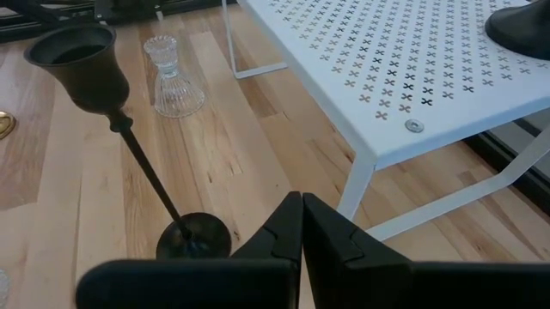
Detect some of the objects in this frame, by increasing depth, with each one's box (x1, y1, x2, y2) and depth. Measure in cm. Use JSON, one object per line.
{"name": "dark metal candlestick", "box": [25, 24, 231, 258], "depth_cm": 11.6}
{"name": "white perforated metal rack", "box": [238, 0, 550, 239], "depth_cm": 17.4}
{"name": "black round base", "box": [486, 0, 550, 60], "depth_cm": 19.2}
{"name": "black round base", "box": [156, 213, 231, 259], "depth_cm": 25.3}
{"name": "clear glass object", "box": [144, 35, 205, 118], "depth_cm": 39.3}

